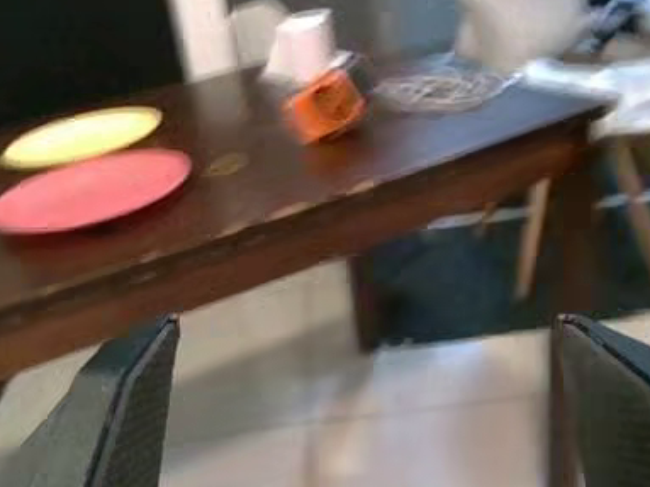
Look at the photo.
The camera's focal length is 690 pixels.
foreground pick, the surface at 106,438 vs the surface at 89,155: surface at 106,438
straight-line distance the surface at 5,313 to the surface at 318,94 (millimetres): 439
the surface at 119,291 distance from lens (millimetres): 587
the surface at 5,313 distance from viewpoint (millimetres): 546
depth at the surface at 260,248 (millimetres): 632
